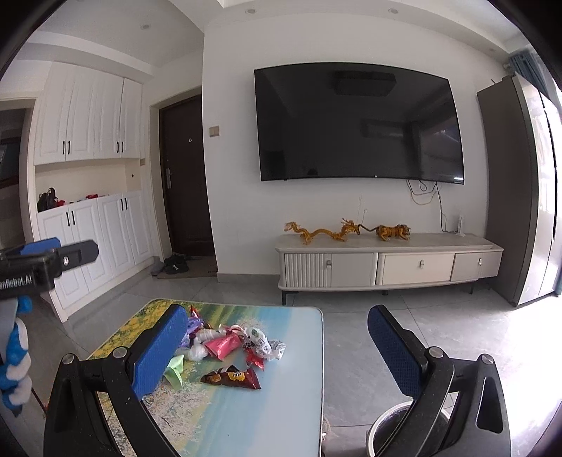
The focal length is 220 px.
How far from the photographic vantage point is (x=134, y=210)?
6.819 feet

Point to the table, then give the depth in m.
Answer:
[281, 404], 0.300 m

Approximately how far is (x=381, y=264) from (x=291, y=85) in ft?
4.43

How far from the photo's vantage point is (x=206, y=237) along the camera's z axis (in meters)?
2.47

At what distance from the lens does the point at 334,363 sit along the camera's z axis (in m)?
0.89

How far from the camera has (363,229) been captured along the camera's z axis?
143.7 cm

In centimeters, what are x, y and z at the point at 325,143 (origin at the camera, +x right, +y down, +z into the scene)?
(31.6, -67.4, 130.2)

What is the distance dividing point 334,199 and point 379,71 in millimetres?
1063

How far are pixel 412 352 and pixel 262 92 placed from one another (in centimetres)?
164.0

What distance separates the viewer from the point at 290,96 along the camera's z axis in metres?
1.24

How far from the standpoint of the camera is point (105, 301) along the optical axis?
1.53m

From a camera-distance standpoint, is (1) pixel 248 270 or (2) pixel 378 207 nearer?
(2) pixel 378 207

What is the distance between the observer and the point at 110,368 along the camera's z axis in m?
0.05

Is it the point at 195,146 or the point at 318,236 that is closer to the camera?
the point at 318,236

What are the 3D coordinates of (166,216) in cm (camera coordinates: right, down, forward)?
(-140.4, -36.7, 247.8)

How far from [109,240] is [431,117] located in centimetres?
303.9

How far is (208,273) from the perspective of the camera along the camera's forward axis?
206.3 cm

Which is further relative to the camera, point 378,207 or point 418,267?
point 378,207
